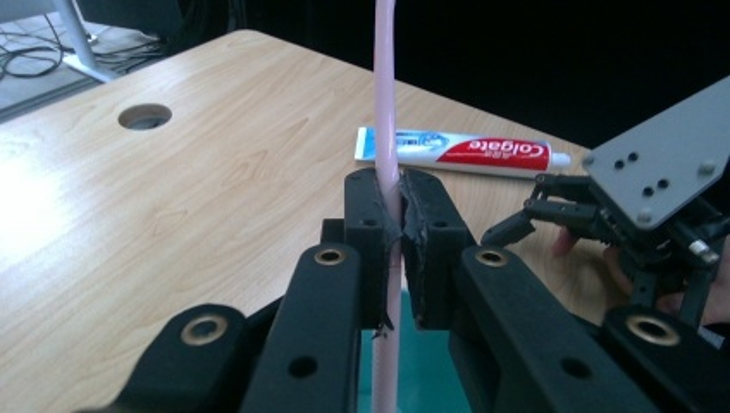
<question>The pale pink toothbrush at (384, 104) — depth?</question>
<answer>roughly 4.3 inches</answer>
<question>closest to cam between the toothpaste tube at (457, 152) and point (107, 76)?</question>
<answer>the toothpaste tube at (457, 152)</answer>
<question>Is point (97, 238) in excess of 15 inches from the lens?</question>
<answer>no</answer>
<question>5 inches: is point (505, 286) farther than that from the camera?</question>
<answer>no</answer>
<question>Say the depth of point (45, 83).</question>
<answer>roughly 57.7 inches</answer>
